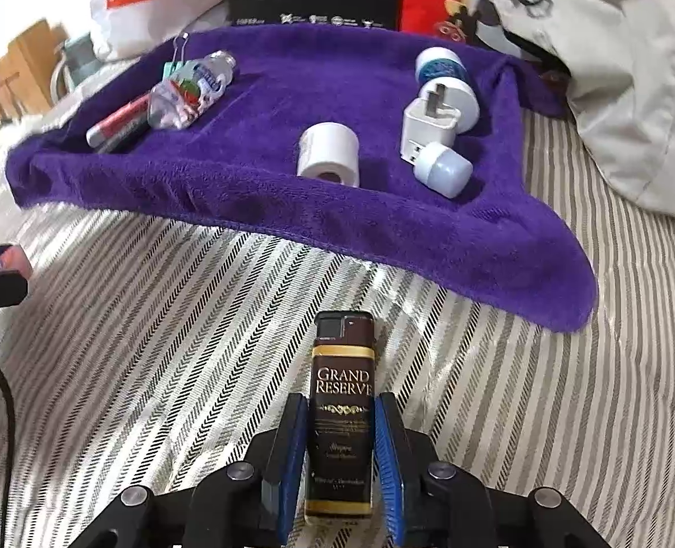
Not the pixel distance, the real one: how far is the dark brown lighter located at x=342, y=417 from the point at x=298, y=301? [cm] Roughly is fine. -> 6 cm.
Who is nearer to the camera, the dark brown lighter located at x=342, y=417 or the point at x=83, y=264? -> The dark brown lighter located at x=342, y=417.
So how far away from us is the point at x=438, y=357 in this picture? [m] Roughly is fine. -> 0.13 m.
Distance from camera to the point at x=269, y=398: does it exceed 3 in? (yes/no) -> Yes.
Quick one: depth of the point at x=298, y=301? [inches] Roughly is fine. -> 6 in.
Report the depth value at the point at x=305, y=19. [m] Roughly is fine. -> 0.33 m.
